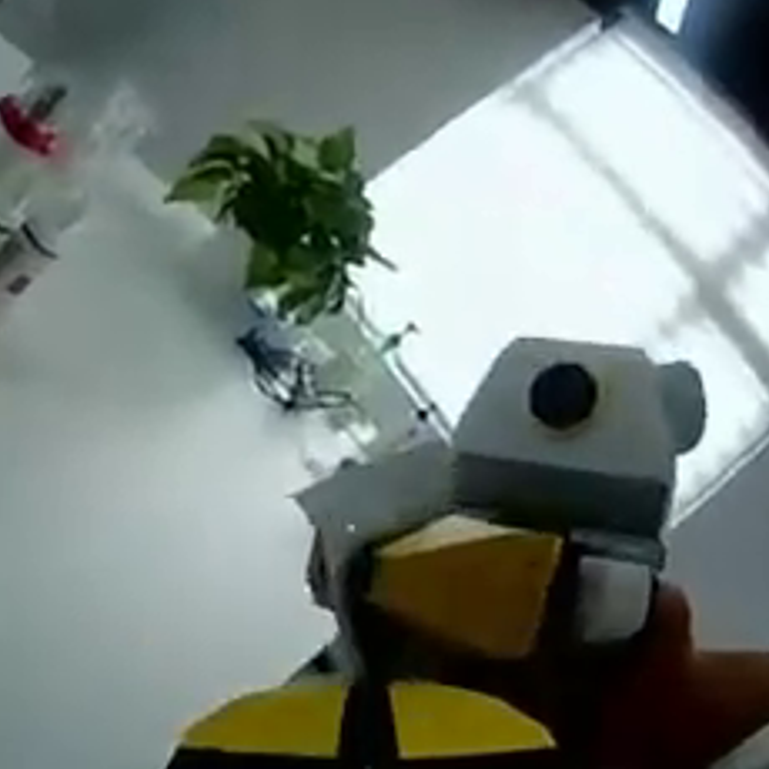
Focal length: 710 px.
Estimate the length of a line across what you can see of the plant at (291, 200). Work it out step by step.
Physical size ≈ 33.4 cm
Opposite edges: (232, 133), (352, 269)
Size in the image = sqrt((352 - 232)^2 + (269 - 133)^2) = 181 px
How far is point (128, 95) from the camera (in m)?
0.398
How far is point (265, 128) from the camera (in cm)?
132.7
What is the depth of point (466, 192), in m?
2.740
